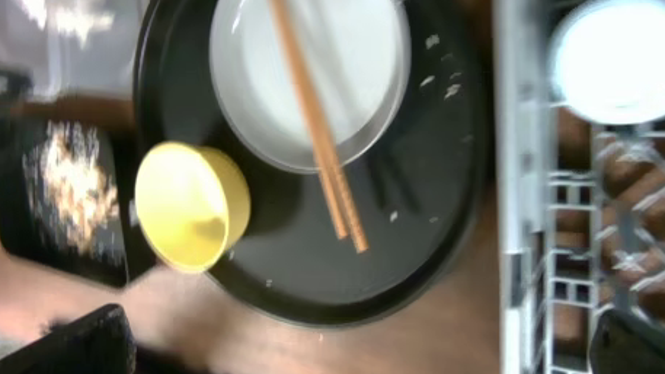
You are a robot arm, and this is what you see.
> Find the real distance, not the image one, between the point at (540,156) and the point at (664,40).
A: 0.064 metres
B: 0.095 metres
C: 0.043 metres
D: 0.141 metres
B
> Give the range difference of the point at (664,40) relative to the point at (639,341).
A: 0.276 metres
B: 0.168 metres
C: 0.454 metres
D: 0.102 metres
D
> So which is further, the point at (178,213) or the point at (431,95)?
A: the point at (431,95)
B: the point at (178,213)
B
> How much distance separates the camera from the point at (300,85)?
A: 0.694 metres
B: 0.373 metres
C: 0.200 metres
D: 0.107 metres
B
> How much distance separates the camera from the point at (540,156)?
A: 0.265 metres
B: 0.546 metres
A
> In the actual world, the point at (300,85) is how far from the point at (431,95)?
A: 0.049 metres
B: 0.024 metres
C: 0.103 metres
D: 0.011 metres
C
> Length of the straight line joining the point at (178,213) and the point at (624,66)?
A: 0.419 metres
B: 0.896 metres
A
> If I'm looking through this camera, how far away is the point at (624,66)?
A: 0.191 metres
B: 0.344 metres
A
